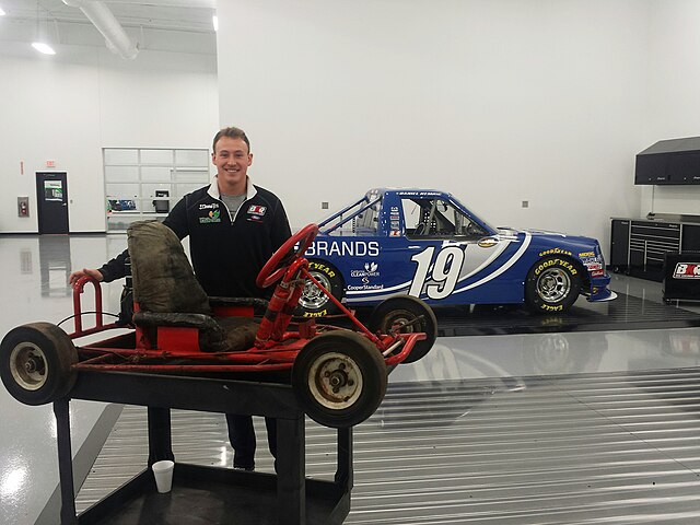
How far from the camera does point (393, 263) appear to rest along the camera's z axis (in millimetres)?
6000

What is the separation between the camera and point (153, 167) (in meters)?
17.9

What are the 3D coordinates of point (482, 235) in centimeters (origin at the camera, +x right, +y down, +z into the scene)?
(140, -28, 619)

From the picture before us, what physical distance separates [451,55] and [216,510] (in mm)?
8733

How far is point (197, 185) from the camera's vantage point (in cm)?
1822

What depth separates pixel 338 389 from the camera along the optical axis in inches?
73.9

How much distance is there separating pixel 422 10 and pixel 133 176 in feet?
37.6

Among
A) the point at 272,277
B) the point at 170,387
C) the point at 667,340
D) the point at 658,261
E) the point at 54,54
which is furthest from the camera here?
the point at 54,54

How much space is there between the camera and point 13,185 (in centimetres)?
1709

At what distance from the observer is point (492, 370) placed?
455 cm

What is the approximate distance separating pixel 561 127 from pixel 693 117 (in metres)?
1.93

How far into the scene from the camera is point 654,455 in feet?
10.2

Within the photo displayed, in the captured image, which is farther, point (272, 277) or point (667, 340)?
point (667, 340)

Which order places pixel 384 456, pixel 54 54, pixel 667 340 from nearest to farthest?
pixel 384 456 < pixel 667 340 < pixel 54 54

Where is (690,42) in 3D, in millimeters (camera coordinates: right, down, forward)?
(5289, -3421, 9133)

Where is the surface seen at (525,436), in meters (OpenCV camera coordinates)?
(1.00, 0.99, 3.34)

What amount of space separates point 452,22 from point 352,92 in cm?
199

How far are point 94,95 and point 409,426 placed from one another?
16.7 metres

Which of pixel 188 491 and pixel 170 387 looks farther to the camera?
pixel 188 491

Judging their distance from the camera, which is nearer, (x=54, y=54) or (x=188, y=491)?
(x=188, y=491)

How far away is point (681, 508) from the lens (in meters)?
2.58

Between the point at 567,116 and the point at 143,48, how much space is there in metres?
12.7

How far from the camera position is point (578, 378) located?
4332 mm
